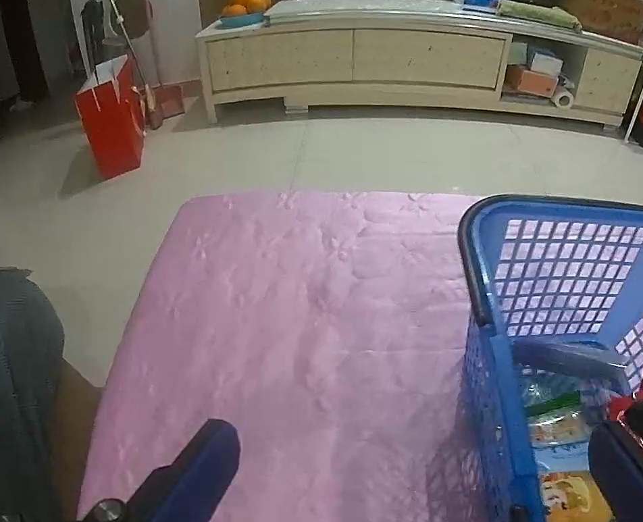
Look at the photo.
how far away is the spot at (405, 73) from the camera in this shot 135.5 centimetres
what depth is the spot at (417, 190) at 114.3 centimetres
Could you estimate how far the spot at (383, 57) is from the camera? 131.7 centimetres
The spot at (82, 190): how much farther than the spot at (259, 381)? 106.0 centimetres
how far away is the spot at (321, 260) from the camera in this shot 37.9 centimetres
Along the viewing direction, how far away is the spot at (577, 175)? 116.3 centimetres
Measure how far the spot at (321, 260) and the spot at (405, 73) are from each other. 121.7 centimetres
